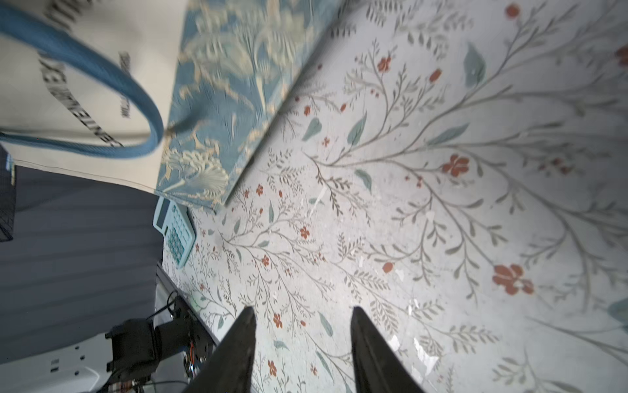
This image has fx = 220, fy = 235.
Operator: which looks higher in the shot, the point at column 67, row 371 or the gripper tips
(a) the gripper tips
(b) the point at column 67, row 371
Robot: (a) the gripper tips
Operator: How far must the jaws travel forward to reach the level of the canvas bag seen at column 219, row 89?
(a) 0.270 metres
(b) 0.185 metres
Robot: (b) 0.185 metres
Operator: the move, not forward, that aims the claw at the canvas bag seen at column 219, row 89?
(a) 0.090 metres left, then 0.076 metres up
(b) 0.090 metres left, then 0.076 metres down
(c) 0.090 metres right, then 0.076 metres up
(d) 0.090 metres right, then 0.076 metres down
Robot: (a) 0.090 metres left, then 0.076 metres up
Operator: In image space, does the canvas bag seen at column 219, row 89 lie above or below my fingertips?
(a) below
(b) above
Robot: (b) above
